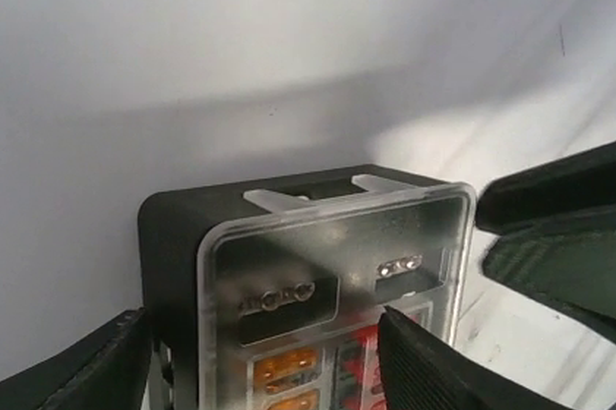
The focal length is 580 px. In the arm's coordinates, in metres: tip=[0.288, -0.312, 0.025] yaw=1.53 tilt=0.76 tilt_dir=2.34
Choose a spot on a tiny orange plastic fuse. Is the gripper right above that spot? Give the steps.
Tiny orange plastic fuse: at (290, 362)
Going straight down, the gripper lands at: (248, 310)
Gap right in the image ≈ 0.001 m
Gap up in the image ≈ -0.007 m
Image right, in the arm's axes = (cos(yaw), sin(yaw)) = (cos(1.53), sin(1.53)) = (0.041, 0.999)
Image up, in the arm's axes = (-sin(yaw), cos(yaw)) = (-0.999, 0.041)
Move = gap right × image right + gap up × image up = 0.001 × (0.041, 0.999) + (-0.007) × (-0.999, 0.041) = (0.007, 0.001) m
Goal = tip + move = (0.288, -0.312) + (0.007, 0.001) = (0.295, -0.311) m
Distance to move = √(0.007² + 0.001²) = 0.007 m
Lined up (within 0.02 m)? 0.007 < 0.02, so yes
